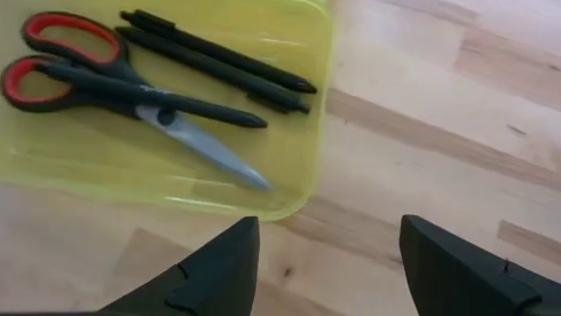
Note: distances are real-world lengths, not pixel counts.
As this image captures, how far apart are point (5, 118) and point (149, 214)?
4.67 inches

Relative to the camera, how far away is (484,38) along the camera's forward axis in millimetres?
264

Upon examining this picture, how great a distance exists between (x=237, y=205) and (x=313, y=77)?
10.0cm

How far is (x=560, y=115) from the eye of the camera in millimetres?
243

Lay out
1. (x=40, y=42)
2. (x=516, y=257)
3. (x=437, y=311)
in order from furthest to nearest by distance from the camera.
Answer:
(x=40, y=42) > (x=516, y=257) > (x=437, y=311)

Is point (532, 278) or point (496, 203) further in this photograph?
point (496, 203)

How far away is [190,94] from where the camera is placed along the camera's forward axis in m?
0.254

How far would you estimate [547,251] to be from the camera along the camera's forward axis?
213 millimetres

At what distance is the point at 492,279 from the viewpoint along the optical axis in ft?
0.211

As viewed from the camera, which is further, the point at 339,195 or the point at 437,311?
the point at 339,195

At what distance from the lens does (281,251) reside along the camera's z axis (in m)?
0.220

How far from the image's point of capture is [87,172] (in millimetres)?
239

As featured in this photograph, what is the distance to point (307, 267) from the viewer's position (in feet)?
0.710

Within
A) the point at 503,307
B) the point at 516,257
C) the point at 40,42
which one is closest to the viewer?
the point at 503,307

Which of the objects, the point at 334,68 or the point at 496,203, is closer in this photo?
the point at 496,203

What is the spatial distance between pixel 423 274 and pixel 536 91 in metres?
0.228

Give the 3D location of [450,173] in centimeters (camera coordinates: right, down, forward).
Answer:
(10.9, 1.0, 23.2)

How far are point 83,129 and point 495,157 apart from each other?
0.268 m

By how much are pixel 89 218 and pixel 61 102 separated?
0.248 ft

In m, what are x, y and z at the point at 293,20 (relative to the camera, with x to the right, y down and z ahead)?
(0.009, -0.092, 0.254)

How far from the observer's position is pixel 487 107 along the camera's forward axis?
246 mm

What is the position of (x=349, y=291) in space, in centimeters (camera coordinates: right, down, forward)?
(4.0, 7.7, 21.1)

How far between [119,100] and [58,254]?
0.328 ft
